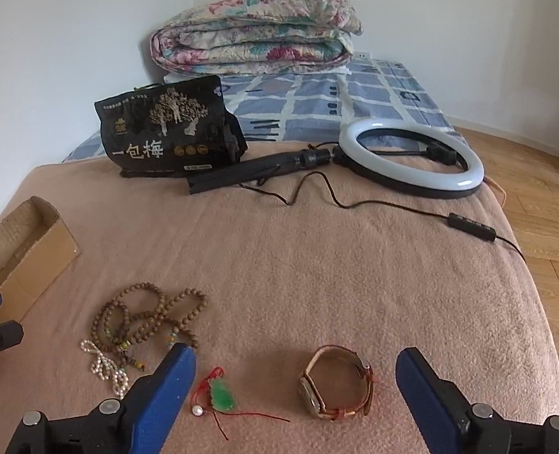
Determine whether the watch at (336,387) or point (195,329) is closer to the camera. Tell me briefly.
The watch at (336,387) is closer.
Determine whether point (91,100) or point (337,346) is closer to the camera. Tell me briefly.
Point (337,346) is closer.
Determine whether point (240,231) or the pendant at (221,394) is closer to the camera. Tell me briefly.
The pendant at (221,394) is closer.
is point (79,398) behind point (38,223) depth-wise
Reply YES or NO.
NO
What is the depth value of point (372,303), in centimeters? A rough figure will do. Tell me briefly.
26 cm.
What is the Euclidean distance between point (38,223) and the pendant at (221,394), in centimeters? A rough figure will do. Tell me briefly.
I'd say 45 cm.
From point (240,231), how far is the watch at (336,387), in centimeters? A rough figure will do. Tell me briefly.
Roughly 21 cm in a straight line.
